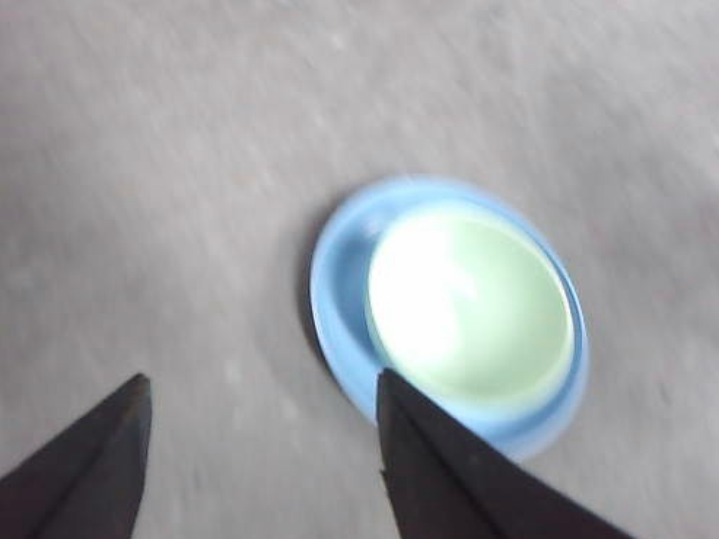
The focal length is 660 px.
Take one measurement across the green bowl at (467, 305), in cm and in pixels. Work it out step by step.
Real span: about 13.8 cm
Edges: (371, 259), (571, 359)
Span in the image = sqrt((571 - 371)^2 + (359 - 259)^2) = 224 px
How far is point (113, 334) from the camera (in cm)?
41.5
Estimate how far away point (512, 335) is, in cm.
45.6
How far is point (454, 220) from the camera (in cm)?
47.8
